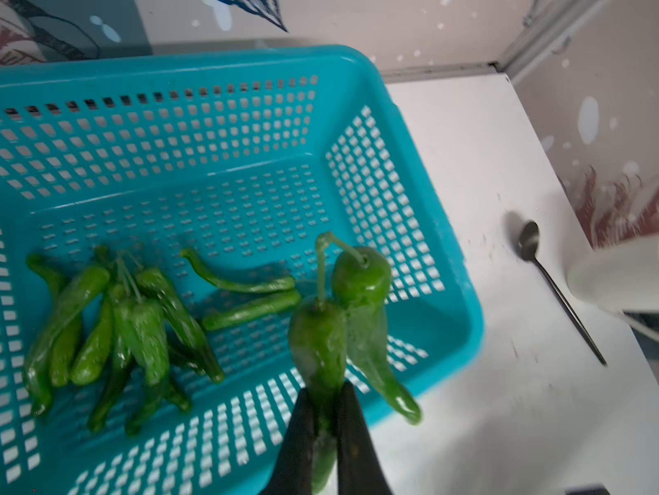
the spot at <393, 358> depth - 21.5 cm
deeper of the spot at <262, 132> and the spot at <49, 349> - The spot at <262, 132>
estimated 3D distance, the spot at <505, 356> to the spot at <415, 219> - 22.6 cm
